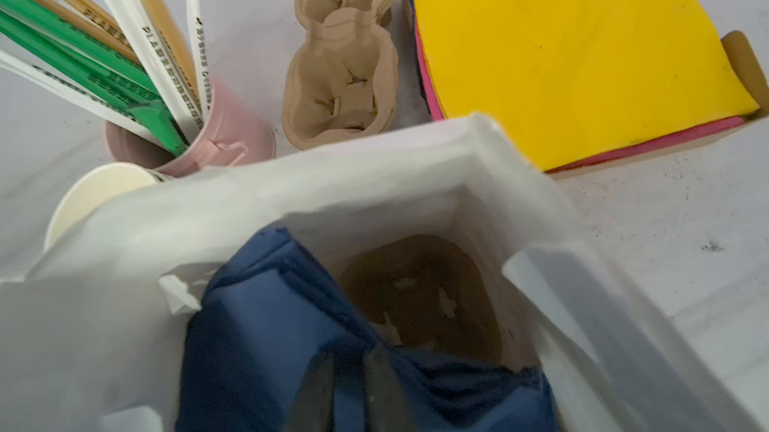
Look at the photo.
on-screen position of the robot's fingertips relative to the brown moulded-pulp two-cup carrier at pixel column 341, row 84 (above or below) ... Below
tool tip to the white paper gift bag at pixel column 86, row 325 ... 6.6 centimetres
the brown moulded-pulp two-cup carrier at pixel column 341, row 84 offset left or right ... Left 0.5 centimetres
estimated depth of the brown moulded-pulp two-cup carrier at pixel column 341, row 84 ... 35.5 centimetres
